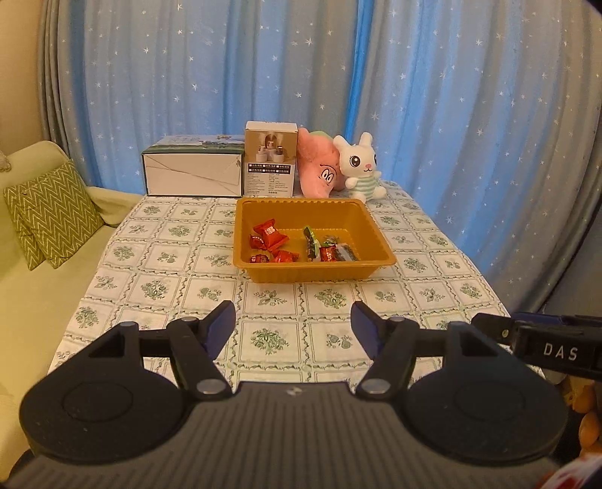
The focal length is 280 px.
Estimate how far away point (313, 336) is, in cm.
39.3
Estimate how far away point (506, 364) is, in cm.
5.6
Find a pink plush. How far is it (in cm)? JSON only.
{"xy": [320, 175], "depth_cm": 72.1}
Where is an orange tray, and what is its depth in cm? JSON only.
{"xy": [345, 219], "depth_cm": 61.8}
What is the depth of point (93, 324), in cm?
34.6
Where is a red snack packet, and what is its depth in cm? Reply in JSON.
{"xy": [272, 238], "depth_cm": 54.6}
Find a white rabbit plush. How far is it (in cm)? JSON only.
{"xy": [358, 158], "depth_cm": 69.2}
